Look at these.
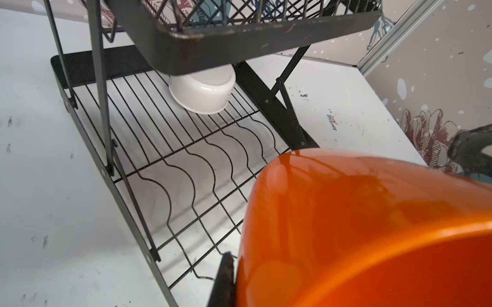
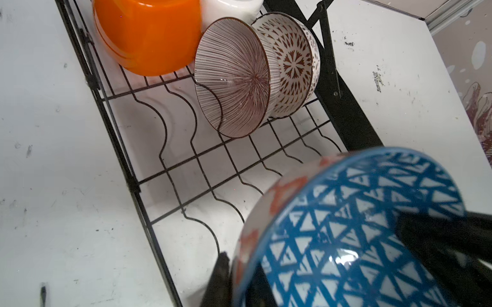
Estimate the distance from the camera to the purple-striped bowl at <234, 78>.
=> 25.1 cm
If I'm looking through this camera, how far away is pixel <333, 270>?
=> 13.9 cm
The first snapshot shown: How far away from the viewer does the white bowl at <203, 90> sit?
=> 31.3 cm
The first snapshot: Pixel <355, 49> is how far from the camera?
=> 73.9 cm
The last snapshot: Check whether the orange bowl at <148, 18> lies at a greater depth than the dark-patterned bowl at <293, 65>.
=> No
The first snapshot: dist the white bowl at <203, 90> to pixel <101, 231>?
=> 21.0 cm
